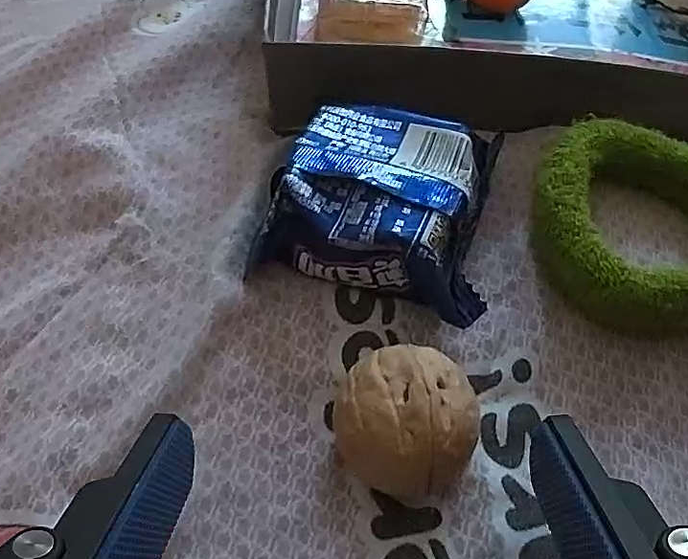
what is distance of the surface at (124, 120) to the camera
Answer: roughly 7.4 inches
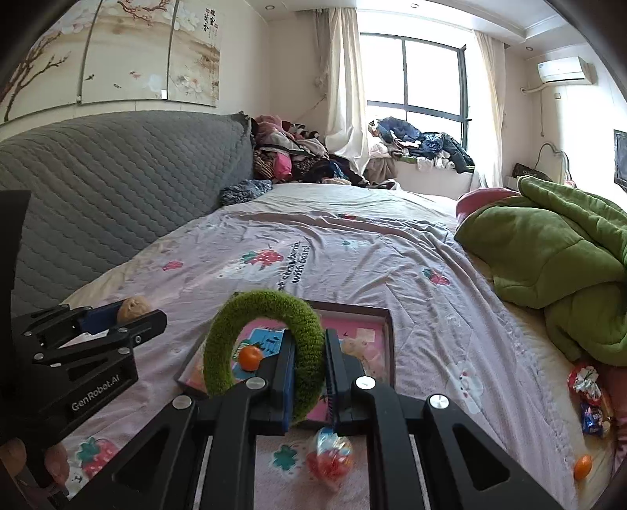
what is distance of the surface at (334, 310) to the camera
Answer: roughly 17.3 inches
